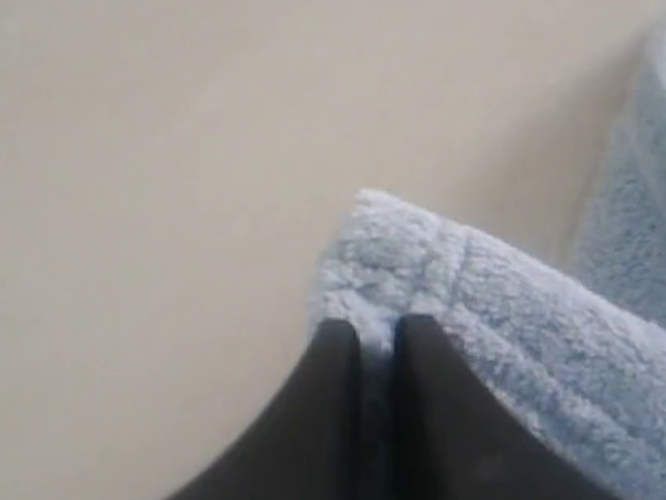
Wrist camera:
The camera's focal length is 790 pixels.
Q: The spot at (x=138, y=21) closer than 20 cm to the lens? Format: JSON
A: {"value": false}
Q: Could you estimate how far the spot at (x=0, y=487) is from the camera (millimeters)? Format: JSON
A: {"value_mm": 208}
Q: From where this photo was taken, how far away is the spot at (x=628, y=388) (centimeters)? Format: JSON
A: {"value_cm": 14.4}
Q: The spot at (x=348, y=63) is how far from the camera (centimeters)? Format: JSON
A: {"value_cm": 24.3}
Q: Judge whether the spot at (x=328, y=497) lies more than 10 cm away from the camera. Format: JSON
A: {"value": false}
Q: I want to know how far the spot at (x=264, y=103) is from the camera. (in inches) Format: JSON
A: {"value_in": 9.4}
